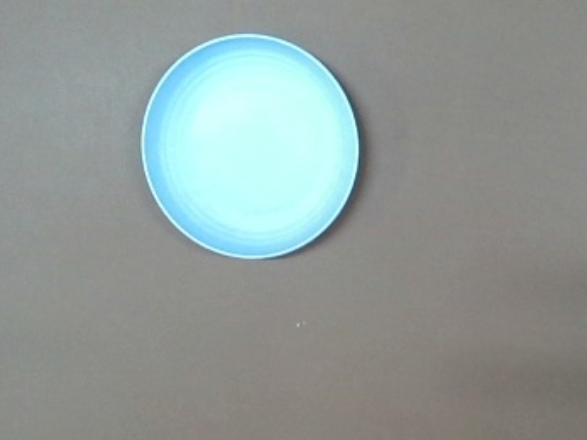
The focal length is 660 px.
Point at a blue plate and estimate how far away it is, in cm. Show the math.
Location: (251, 132)
Edge pixels: (250, 34), (250, 258)
Apparent span = 258 - 34 = 224 px
Actual span ~ 19.8 cm
Depth = focal length * actual span / apparent span = 660 * 19.8 / 224 = 58.3 cm
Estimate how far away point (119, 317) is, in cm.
64.9
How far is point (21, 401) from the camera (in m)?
0.669
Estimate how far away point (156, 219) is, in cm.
63.0
